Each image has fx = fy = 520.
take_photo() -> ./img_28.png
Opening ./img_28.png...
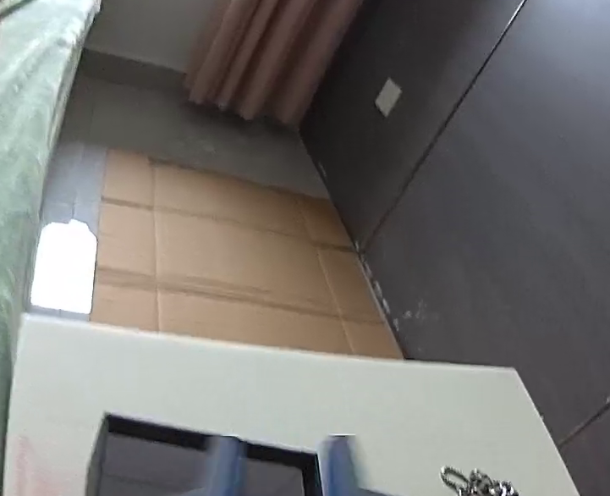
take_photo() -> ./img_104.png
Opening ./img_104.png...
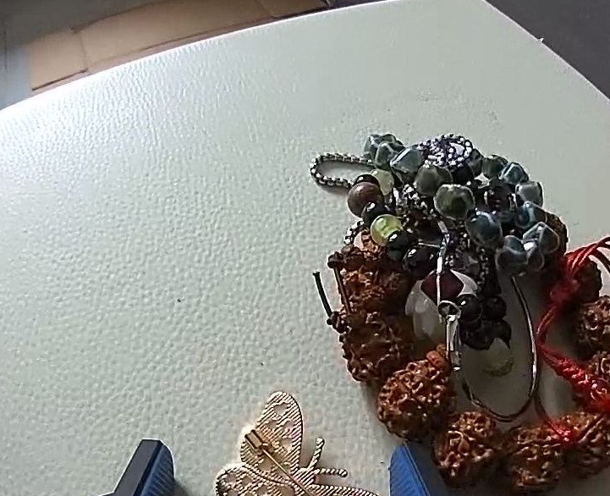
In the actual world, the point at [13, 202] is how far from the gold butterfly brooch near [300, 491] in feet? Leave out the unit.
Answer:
0.5
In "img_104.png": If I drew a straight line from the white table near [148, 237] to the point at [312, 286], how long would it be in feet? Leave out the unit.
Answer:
0.2
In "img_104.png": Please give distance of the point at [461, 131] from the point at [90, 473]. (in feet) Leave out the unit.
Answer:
0.6
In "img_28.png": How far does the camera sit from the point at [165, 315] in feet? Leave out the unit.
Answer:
3.1
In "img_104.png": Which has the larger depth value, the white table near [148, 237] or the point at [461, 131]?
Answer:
point at [461, 131]
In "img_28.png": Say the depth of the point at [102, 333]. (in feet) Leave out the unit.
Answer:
1.0
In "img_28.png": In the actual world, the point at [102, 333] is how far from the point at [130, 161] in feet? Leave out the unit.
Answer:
3.5
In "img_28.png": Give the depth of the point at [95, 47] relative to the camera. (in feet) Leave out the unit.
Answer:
5.0
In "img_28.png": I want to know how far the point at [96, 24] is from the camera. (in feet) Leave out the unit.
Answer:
4.8
